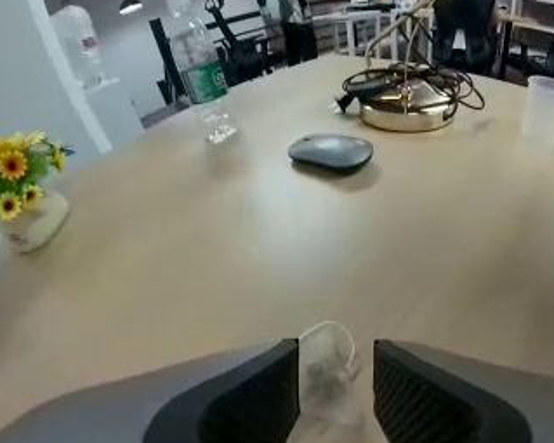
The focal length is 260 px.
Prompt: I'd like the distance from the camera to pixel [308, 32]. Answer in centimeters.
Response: Around 241.0 centimeters

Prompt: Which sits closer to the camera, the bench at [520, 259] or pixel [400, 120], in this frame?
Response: The bench at [520, 259]

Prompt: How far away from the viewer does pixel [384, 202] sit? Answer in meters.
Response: Around 0.230 meters

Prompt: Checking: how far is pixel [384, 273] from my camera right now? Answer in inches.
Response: Around 7.0 inches

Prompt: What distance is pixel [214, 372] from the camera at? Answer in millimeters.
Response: Around 75 millimeters

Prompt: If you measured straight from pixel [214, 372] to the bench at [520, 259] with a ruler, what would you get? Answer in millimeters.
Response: Around 216 millimeters

